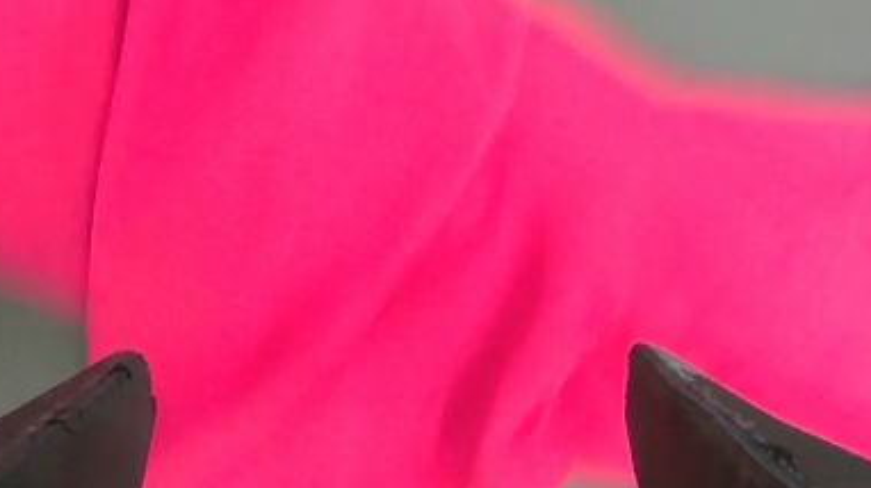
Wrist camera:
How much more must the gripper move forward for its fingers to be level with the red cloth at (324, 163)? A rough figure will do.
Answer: 12 cm.
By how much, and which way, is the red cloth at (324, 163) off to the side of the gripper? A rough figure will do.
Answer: 2 cm to the left.
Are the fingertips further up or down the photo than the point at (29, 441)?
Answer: Up.
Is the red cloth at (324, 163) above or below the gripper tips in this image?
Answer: Above.
